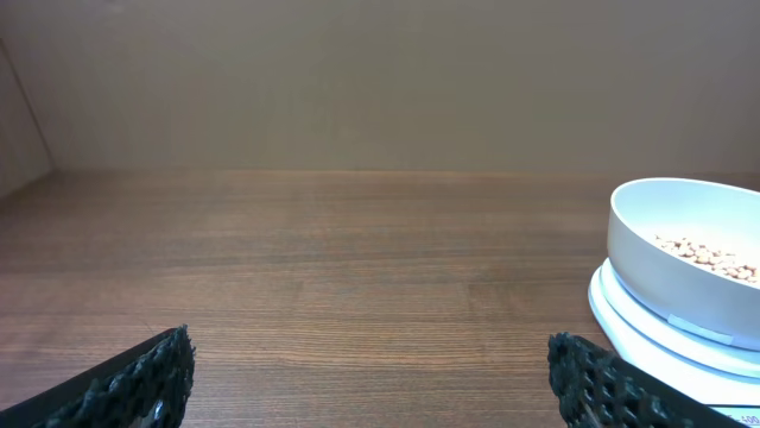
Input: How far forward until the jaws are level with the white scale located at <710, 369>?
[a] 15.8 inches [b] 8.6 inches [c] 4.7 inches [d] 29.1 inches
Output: [c]
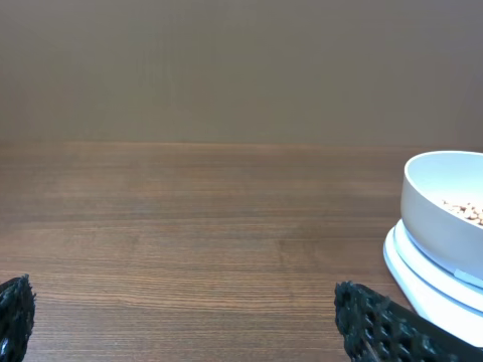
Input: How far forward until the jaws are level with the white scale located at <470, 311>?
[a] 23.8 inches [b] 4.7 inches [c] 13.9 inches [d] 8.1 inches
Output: [b]
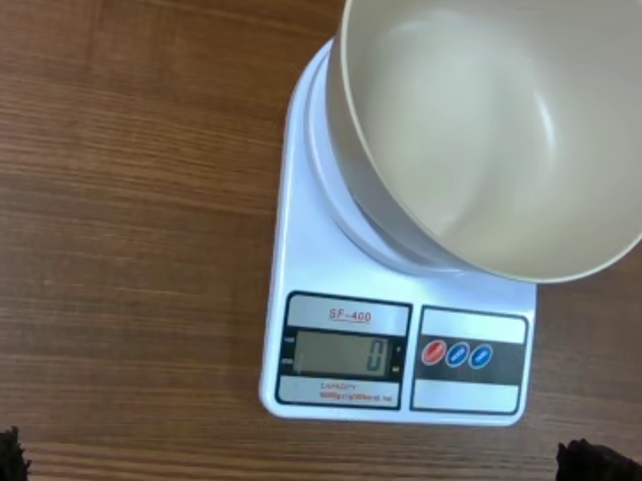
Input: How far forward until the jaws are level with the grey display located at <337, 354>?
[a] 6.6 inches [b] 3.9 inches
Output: [a]
